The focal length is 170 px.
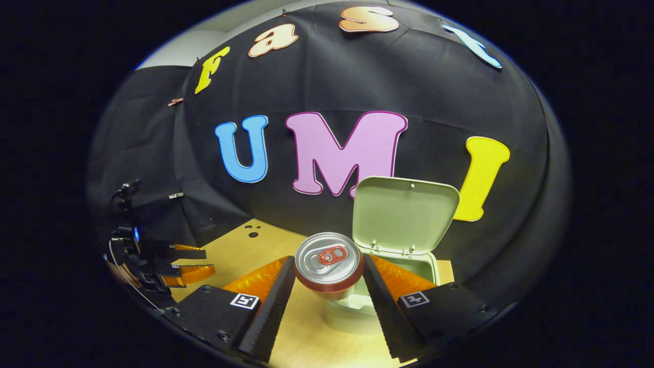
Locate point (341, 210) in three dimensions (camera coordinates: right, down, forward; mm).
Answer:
(48, 81, 554)

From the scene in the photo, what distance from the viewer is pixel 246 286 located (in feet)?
0.271

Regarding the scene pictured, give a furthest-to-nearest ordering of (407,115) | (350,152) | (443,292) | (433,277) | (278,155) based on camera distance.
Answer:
(278,155) → (350,152) → (407,115) → (433,277) → (443,292)

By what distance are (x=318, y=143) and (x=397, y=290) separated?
443mm

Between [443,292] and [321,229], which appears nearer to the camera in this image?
[443,292]

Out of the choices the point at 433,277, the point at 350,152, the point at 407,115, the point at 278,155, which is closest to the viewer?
the point at 433,277

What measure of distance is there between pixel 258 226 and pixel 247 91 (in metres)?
0.774

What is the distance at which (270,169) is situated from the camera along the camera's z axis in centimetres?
57.9

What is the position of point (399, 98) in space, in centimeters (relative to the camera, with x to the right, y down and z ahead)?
(17.8, -25.2, 31.5)

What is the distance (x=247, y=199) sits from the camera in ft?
2.481

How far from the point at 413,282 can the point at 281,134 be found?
0.530m

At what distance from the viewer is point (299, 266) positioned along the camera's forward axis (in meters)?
0.116

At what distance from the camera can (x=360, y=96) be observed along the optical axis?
0.351m

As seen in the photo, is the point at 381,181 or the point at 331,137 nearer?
the point at 381,181

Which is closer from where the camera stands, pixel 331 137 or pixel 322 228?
pixel 331 137

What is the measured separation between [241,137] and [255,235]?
0.551 meters

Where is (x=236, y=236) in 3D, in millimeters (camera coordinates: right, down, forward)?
(-478, 284, 745)

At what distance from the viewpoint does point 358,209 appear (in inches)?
11.74

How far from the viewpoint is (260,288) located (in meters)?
0.085

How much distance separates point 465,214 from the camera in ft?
1.178

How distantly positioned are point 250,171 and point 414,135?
23.26 inches

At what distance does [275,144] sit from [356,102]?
303mm

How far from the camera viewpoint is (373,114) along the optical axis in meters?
0.360
